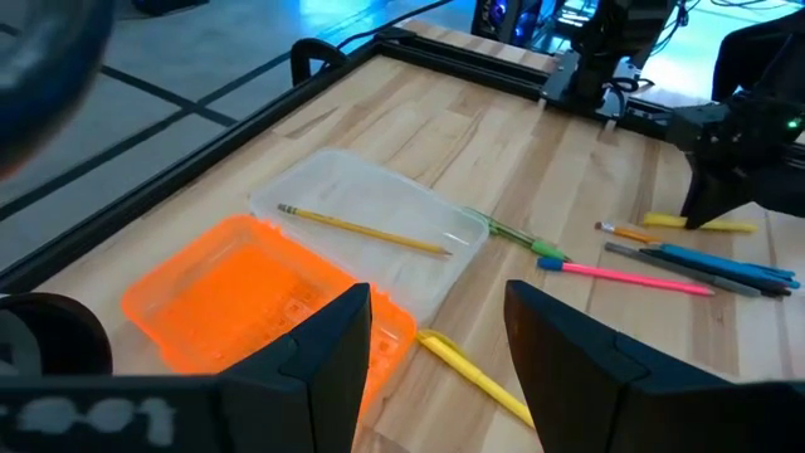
Which side of the grey pen at (x=720, y=282), left or right in the camera view, faces away from the pink pencil at (x=549, y=263)?
right
Suppose the picture is spun 180°: on which side of the yellow pen at (x=432, y=339) does the yellow pencil at (x=294, y=212) land, right or left?
right
If I put my fingers on the right side of the yellow pen at (x=432, y=339), from the camera's view, are they between the yellow pen at (x=432, y=339) and the grey pen at (x=720, y=282)?
yes
Which way would a fan aimed from the pink pencil at (x=549, y=263) at the yellow pencil at (x=294, y=212) push the air, left or right as seen by the camera?
left
Which is safer from a crop that removes the bottom part of the photo, the pink pencil at (x=549, y=263) or the yellow pen at (x=432, y=339)?
the pink pencil
